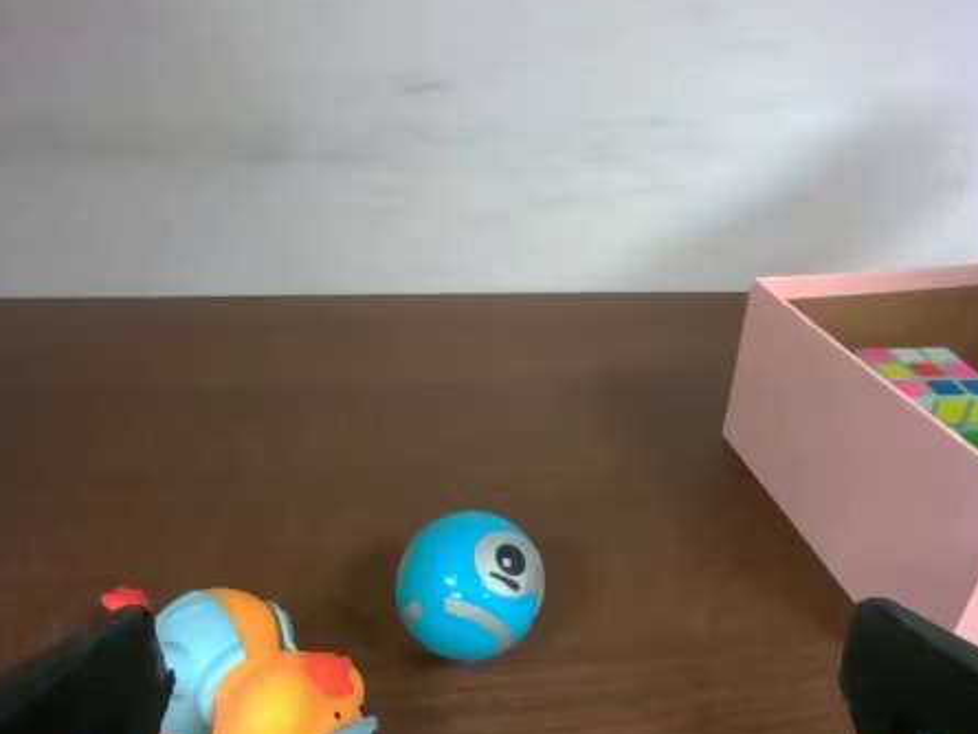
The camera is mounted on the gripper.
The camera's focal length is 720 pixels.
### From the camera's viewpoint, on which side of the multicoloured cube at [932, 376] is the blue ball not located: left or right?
right

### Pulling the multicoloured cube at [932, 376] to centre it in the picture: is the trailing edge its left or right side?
right

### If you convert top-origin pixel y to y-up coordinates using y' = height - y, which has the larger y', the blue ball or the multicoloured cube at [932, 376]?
the multicoloured cube

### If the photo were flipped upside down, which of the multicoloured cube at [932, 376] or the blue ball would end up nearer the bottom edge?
the multicoloured cube

